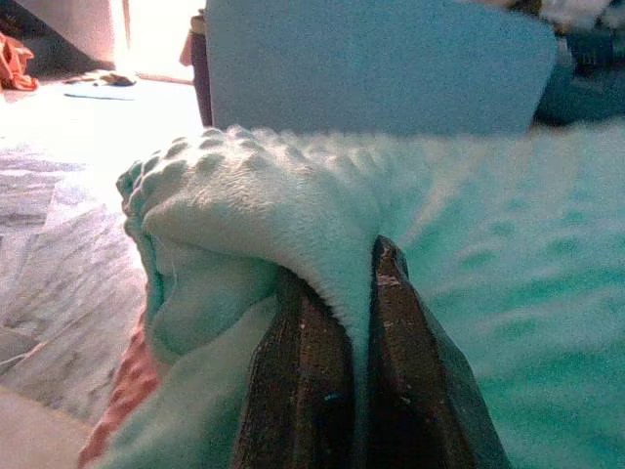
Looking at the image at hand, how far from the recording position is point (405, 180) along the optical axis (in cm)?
15.1

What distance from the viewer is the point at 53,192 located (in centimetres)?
126.5

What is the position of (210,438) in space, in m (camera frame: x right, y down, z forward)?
(-0.020, 0.038, 0.074)

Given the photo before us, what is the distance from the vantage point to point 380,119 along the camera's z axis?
43.5 cm

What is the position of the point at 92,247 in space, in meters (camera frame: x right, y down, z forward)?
(-0.596, 0.032, 1.052)

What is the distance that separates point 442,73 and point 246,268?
1.318ft

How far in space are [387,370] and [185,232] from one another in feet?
0.221

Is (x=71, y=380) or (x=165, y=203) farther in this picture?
(x=71, y=380)

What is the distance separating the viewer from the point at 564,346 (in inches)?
3.54

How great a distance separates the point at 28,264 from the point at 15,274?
41 mm

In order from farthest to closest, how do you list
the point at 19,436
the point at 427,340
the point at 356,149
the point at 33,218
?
1. the point at 33,218
2. the point at 19,436
3. the point at 356,149
4. the point at 427,340

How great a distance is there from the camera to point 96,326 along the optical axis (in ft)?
2.727

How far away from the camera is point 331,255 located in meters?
0.073

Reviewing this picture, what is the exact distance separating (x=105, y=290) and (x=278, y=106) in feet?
2.386

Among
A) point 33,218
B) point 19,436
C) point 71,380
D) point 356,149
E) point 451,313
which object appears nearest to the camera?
point 451,313

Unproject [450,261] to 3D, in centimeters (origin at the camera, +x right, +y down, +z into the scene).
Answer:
(3.8, 0.7, 11.3)

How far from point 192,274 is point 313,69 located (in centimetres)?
35.3

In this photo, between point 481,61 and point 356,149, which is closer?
point 356,149

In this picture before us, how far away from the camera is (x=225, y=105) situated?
1.370 ft

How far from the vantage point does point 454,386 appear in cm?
6.0

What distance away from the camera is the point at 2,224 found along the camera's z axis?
1082 mm

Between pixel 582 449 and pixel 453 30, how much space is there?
42.4 cm

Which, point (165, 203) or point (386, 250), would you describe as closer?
point (386, 250)
